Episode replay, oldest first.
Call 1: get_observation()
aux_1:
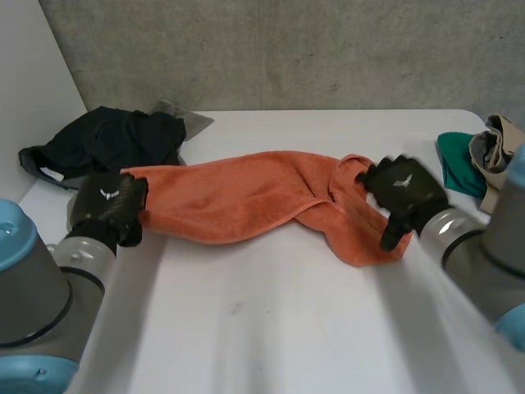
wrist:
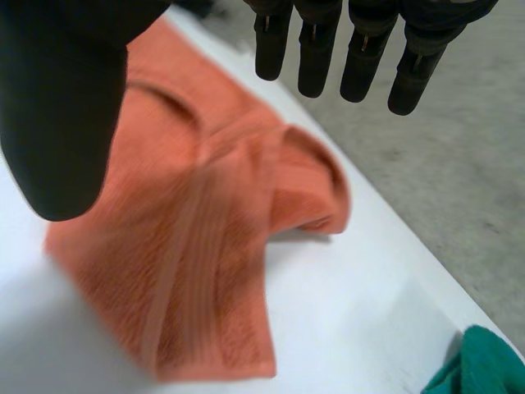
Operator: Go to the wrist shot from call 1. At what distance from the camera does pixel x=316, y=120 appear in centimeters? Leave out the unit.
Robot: 70.5
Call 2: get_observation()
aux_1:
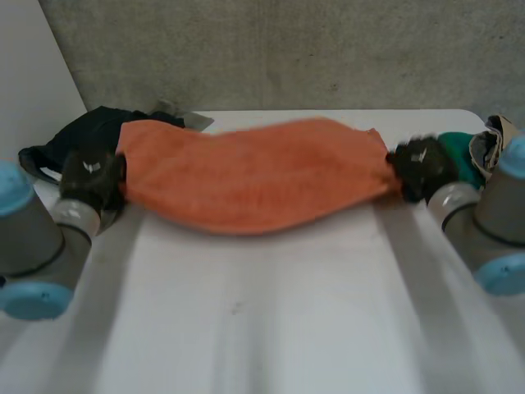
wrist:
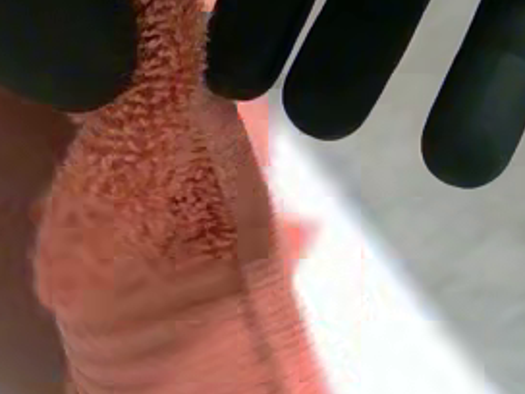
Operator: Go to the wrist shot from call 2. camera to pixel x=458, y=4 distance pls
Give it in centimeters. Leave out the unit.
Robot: 55.8
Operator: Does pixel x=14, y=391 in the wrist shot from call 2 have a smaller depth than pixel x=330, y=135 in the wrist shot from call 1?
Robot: yes
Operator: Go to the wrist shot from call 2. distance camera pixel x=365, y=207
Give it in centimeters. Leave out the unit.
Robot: 60.9
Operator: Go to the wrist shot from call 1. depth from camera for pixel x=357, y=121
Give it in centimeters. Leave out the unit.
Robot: 65.8
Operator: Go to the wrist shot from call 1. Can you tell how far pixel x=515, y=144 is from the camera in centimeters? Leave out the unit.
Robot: 52.3
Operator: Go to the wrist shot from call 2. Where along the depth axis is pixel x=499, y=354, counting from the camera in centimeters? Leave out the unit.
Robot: 59.2
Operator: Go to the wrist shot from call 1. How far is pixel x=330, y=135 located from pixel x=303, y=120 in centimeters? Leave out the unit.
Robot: 7.2
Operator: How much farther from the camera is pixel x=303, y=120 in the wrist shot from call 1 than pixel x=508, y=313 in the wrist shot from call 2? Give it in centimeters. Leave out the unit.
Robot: 8.8
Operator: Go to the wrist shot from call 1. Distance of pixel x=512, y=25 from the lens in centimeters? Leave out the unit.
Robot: 50.3
